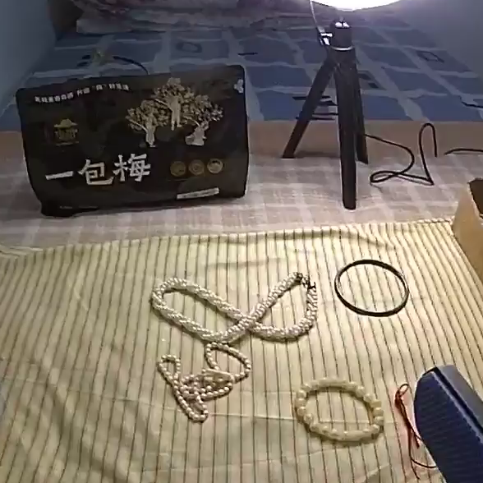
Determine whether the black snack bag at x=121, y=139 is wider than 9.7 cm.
Yep.

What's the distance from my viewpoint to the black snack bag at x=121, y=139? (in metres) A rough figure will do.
0.52 m.

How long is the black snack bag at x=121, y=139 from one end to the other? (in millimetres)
236 mm.

